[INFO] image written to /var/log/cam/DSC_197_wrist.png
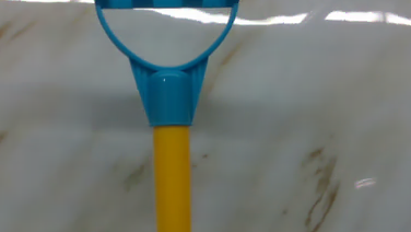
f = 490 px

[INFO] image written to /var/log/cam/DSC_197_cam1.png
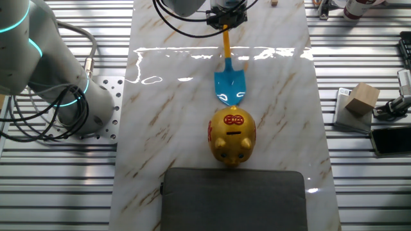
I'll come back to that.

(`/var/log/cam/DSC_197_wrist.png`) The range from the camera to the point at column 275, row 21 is 349mm.
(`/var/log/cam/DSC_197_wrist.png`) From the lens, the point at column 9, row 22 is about 331mm away.
